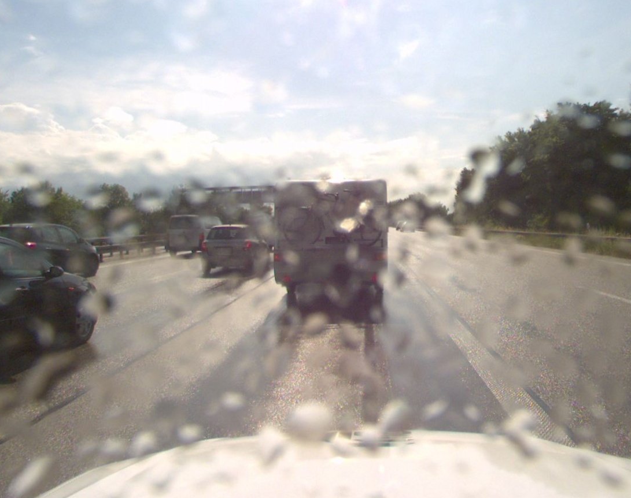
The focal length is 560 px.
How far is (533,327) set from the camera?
25.2 feet

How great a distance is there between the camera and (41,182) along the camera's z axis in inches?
2791

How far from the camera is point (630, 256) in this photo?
20.5m

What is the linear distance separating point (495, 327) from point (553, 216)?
114 ft

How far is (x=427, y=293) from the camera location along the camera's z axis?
11689mm

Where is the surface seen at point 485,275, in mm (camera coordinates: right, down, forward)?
(4695, 697, 14965)

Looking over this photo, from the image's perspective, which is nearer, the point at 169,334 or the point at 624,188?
the point at 169,334

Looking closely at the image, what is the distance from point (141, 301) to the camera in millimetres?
11345

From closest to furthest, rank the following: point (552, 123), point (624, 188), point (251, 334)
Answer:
point (251, 334), point (624, 188), point (552, 123)

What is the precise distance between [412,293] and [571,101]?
96.3 ft

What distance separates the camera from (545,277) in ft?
46.6

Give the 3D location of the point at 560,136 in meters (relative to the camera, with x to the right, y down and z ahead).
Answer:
(15.16, -6.82, 32.98)

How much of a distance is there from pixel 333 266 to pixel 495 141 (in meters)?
48.7

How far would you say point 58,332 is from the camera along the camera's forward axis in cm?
707

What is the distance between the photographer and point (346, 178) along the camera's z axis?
35.7 ft

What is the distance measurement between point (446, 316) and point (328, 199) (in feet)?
10.0

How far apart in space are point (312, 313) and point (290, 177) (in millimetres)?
3549

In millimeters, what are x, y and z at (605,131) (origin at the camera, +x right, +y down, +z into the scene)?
(17857, -7076, 32558)

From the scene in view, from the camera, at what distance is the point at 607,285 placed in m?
12.1

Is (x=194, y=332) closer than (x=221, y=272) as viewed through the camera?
Yes

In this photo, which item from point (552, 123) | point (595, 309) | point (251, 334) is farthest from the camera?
point (552, 123)

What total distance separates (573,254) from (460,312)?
16.6 meters

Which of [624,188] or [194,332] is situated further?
[624,188]
